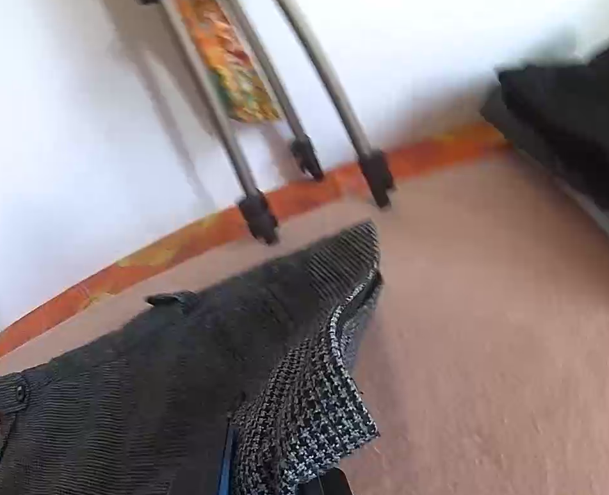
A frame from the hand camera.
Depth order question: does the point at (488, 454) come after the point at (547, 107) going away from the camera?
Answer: No
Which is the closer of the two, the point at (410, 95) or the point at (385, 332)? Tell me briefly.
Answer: It looks like the point at (385, 332) is nearer.
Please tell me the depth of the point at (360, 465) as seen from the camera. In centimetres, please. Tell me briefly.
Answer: Estimated at 18.4 cm.
